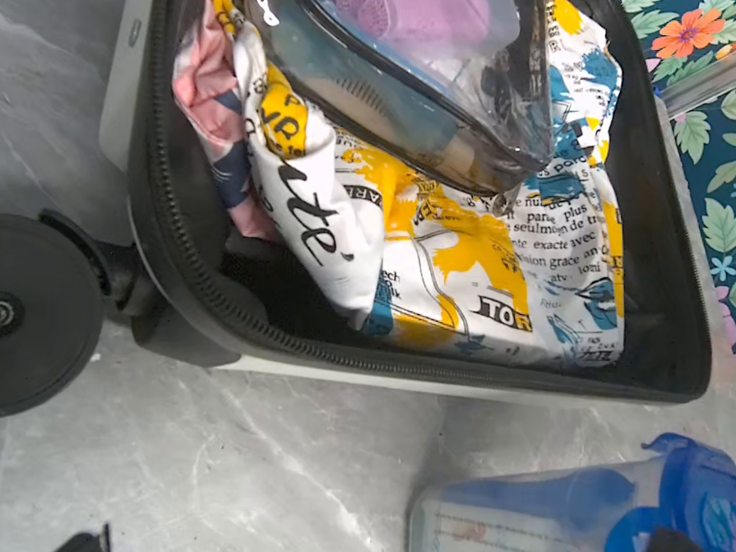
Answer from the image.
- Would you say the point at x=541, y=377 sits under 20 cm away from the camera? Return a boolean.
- false
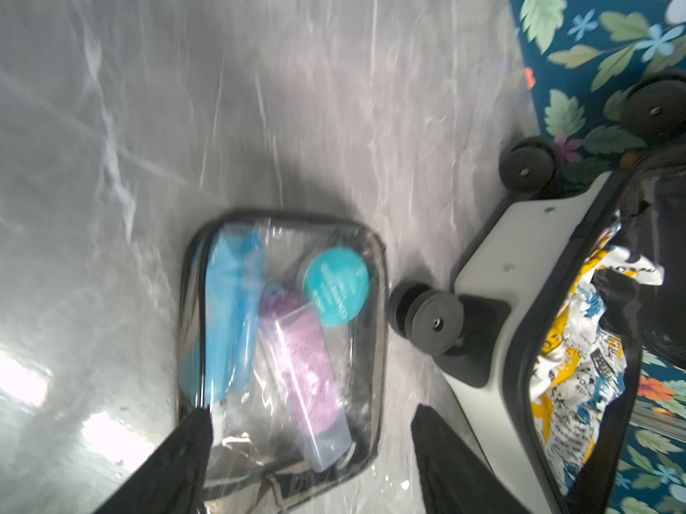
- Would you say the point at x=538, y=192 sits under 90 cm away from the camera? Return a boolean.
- true
